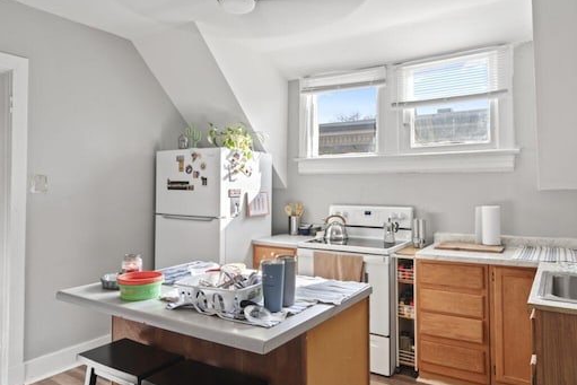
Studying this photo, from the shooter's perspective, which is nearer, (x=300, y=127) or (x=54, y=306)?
(x=54, y=306)

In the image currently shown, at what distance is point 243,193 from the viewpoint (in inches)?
140

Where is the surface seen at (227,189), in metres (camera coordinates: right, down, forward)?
(-0.47, -0.03, 3.36)

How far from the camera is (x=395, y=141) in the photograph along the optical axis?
358 centimetres

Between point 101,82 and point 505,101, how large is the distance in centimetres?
302

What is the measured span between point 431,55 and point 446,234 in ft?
4.58

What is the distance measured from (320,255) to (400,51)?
1.72 m

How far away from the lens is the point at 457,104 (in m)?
3.34

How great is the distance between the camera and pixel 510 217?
10.3ft

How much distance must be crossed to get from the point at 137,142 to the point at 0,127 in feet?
3.30

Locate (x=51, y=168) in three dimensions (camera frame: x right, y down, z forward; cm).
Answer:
(-164, -17, 301)

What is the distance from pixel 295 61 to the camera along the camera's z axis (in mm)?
3847

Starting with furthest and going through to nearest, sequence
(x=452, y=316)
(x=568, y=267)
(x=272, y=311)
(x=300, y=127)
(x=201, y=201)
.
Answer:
1. (x=300, y=127)
2. (x=201, y=201)
3. (x=452, y=316)
4. (x=568, y=267)
5. (x=272, y=311)

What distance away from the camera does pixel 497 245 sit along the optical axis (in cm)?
302

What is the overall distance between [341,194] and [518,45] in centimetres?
176

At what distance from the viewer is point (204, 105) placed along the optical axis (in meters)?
3.78

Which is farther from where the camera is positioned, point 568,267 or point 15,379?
point 15,379

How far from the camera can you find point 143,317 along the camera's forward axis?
4.95 ft

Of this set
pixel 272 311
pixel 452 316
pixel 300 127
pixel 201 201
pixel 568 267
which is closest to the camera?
pixel 272 311

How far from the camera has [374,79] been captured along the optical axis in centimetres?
366

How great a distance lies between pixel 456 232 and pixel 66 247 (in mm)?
2872

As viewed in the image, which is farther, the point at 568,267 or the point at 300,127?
the point at 300,127

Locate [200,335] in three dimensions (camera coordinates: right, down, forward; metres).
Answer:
(-0.28, 0.45, 1.37)
